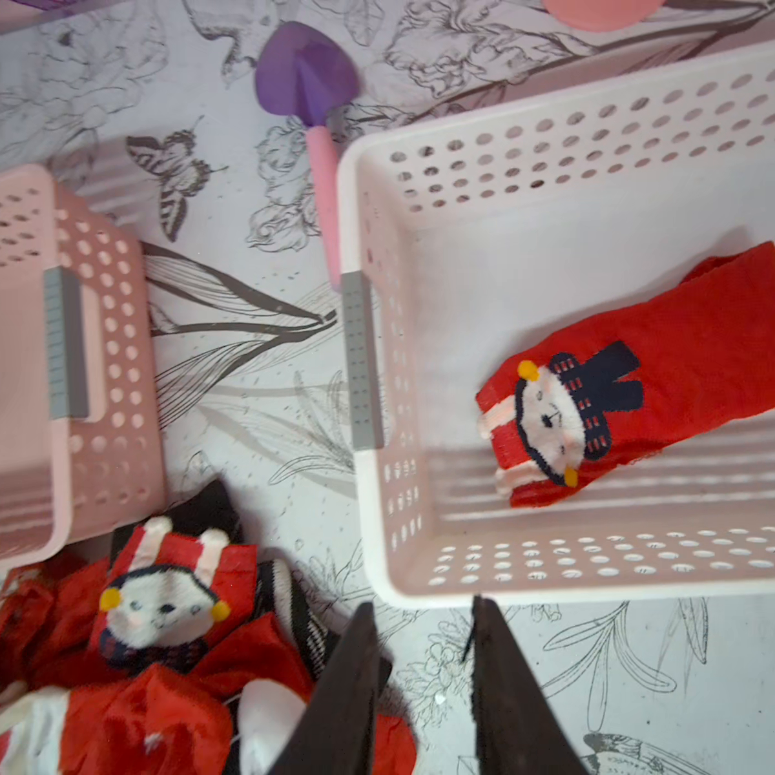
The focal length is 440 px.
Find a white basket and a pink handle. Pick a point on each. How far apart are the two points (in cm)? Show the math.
White basket: pixel (523, 216), depth ≈ 27.9 cm
Pink handle: pixel (321, 149), depth ≈ 28.5 cm
Difference in the image plane ≈ 13.8 cm
Depth difference = 28.5 - 27.9 = 0.6 cm
Straight-line distance = √(difference in the image plane² + depth difference²) = √(13.8² + 0.6²) = 13.8 cm
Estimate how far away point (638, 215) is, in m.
0.266
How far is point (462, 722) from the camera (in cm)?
25.4
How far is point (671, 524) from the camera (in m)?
0.237
